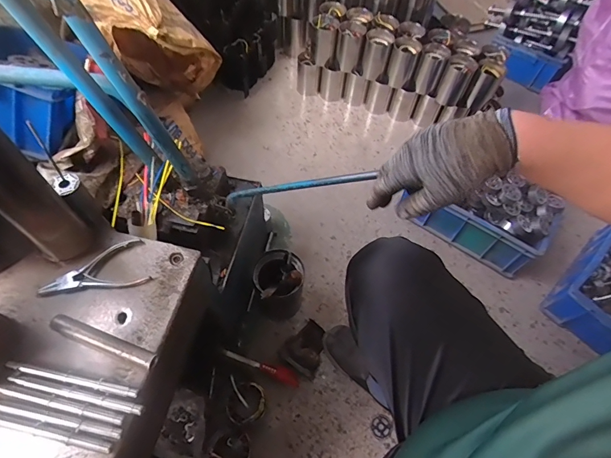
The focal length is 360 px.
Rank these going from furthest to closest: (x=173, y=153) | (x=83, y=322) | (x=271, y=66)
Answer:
(x=271, y=66), (x=173, y=153), (x=83, y=322)

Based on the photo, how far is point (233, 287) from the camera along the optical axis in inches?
35.76

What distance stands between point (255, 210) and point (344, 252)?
0.305 metres

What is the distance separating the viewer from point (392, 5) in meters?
1.297

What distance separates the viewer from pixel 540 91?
53.40 inches

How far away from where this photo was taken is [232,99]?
52.71 inches

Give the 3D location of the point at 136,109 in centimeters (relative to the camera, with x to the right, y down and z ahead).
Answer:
(-23.5, -16.6, 51.1)

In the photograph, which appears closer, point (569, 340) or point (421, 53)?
point (569, 340)

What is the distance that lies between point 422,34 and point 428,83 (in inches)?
6.68

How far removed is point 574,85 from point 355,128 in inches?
28.06

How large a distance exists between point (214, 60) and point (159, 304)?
2.658ft

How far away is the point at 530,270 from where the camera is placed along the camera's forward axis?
102.3 cm

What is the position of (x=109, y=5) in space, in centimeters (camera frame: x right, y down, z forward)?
(-44.1, -50.3, 83.0)

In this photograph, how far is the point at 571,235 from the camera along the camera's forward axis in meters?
1.092

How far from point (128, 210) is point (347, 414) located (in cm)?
64.4

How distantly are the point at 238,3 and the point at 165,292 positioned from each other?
47.43 inches

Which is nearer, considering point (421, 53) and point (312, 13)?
point (421, 53)

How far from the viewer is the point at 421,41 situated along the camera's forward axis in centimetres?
119.2

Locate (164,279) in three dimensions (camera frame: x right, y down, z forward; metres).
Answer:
(-0.199, 0.071, 0.514)

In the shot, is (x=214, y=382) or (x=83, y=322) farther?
(x=214, y=382)

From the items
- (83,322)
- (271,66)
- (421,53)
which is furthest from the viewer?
(271,66)

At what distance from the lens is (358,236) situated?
3.516 feet

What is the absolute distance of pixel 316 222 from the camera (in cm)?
108.7
